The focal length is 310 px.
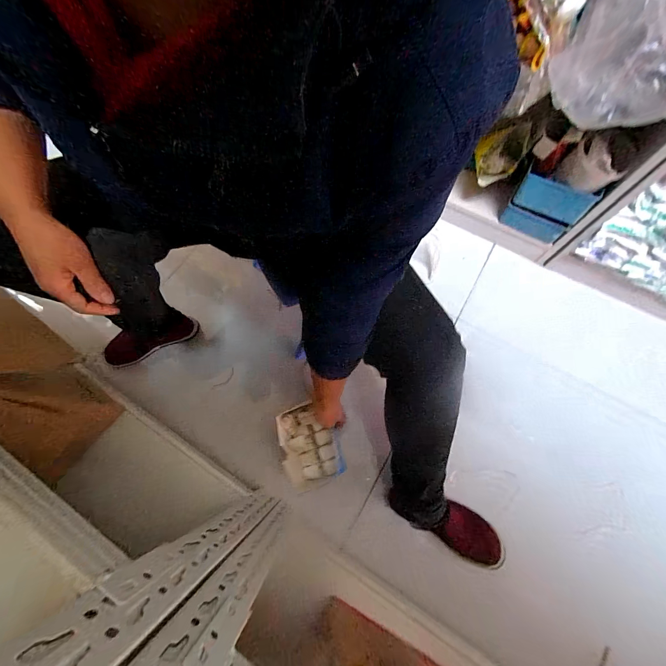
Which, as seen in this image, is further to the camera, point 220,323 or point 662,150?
point 220,323

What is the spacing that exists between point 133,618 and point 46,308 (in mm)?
769

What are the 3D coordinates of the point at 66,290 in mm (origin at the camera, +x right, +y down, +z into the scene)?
(-318, -51, 365)

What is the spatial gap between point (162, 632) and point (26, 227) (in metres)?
0.405

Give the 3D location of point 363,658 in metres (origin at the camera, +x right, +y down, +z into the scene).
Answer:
(0.049, 0.527, 0.494)

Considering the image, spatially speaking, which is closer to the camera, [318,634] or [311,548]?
[318,634]

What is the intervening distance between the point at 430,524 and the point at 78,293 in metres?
0.706

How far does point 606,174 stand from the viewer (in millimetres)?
657

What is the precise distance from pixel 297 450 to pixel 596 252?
2.905ft

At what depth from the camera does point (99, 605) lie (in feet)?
0.672

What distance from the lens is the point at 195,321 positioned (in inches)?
33.43

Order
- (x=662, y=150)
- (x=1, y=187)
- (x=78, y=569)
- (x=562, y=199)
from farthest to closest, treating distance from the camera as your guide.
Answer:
(x=562, y=199) → (x=662, y=150) → (x=1, y=187) → (x=78, y=569)

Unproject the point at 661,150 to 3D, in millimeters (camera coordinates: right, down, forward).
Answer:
(624, -347, 582)

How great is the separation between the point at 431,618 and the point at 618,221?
0.928 meters

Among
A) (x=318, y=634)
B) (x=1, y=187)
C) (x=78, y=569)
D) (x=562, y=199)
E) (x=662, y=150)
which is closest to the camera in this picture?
(x=78, y=569)

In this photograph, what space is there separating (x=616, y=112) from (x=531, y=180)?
8.66 inches

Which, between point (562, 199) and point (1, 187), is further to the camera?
point (562, 199)

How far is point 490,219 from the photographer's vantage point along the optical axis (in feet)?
2.941

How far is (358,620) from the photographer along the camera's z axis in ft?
1.740

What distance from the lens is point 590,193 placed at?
0.709 m

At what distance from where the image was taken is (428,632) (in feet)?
1.797

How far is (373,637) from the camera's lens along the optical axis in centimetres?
52.0

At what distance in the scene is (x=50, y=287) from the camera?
355mm
